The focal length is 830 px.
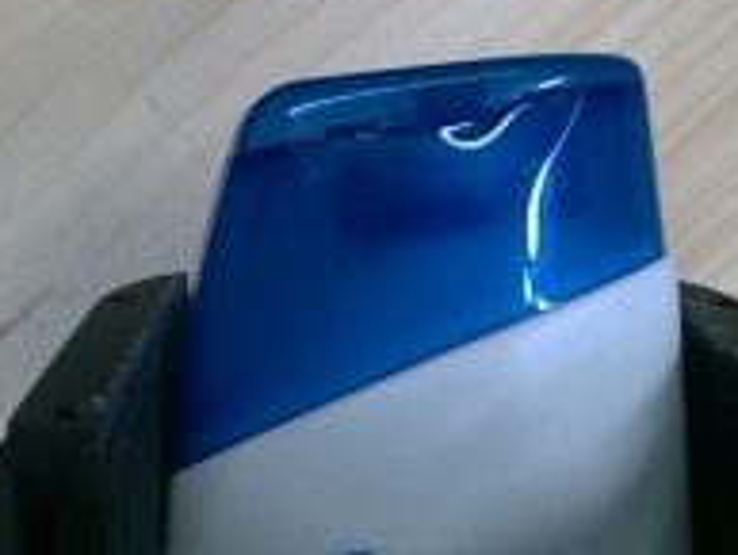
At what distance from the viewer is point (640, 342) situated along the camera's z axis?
0.270ft

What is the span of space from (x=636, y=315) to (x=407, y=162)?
0.027 m

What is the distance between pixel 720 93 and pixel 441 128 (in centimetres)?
10.8

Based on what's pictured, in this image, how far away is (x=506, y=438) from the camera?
0.078 meters

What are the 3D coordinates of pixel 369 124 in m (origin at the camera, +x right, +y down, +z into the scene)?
(0.000, -0.015, 0.080)

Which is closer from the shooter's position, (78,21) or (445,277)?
(445,277)

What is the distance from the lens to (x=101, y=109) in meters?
0.153

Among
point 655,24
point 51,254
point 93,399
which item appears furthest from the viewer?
point 655,24

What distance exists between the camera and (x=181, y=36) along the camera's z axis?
0.158 meters

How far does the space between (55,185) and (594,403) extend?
109 millimetres

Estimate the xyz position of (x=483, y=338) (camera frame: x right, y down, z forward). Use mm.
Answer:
(11, 6, 78)

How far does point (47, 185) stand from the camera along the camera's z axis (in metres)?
0.149

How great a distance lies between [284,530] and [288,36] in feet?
0.354

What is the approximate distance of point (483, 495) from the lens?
0.254 feet

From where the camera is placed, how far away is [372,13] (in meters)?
0.163

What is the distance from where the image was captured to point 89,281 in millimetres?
146

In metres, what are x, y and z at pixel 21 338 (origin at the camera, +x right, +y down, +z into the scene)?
(-0.061, 0.011, 0.143)

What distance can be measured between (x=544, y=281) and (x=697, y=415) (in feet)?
0.080

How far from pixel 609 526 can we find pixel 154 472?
44 mm

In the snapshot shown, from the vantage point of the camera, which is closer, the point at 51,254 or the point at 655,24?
the point at 51,254

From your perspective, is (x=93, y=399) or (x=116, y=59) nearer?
(x=93, y=399)

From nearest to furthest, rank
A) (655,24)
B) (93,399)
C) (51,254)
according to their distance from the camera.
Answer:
(93,399) → (51,254) → (655,24)

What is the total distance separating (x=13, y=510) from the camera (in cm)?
6.4
